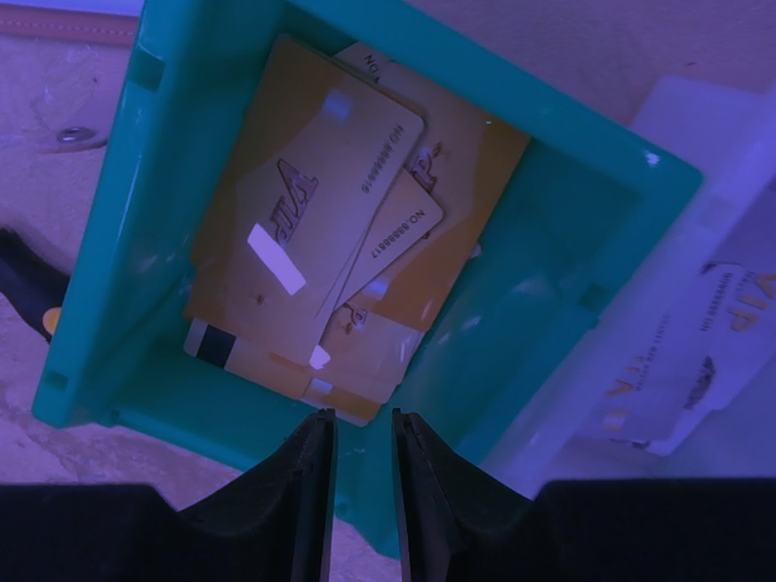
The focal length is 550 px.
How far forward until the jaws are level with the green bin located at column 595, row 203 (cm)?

2.9

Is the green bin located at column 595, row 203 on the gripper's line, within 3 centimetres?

No

